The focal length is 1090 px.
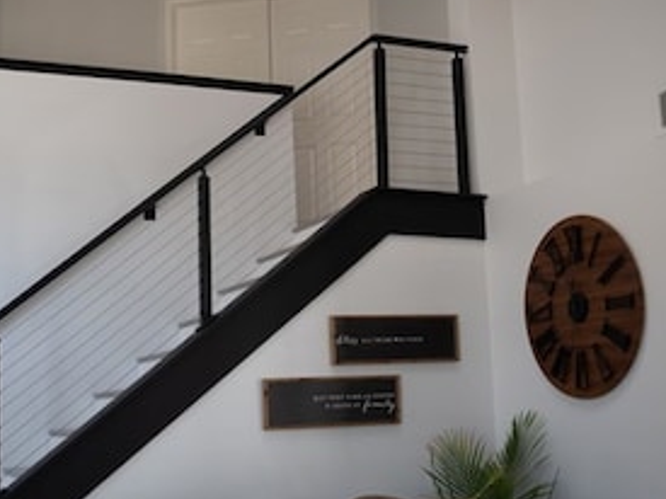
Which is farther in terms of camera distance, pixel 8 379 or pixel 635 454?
pixel 8 379

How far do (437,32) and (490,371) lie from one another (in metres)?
2.29

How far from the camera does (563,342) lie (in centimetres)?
573

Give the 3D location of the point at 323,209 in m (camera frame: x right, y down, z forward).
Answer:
(-0.07, -0.30, 8.08)

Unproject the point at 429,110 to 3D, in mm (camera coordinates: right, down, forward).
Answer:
(640, -921, 7204)

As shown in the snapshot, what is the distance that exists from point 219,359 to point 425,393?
4.03ft

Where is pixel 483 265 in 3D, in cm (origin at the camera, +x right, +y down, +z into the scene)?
(87, 9, 632)

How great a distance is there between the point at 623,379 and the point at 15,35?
17.0 feet

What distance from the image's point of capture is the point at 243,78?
27.8 feet

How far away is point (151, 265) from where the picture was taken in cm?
658

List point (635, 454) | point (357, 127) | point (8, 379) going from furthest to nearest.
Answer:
point (357, 127) → point (8, 379) → point (635, 454)

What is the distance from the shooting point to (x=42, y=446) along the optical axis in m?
6.20

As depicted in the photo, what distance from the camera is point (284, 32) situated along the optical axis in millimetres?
8411

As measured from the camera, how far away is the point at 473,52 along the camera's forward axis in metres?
6.44

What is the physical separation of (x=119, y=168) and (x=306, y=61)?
2.22 m

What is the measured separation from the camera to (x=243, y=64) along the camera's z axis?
27.8 ft

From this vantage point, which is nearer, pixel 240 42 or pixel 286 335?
pixel 286 335

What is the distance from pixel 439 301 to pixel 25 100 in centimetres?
271

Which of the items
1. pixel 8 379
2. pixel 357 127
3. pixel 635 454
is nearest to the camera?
pixel 635 454

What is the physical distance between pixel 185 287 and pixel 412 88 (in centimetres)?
205

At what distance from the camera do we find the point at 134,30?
8448mm

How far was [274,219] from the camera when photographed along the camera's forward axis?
702cm

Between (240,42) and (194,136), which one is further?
(240,42)
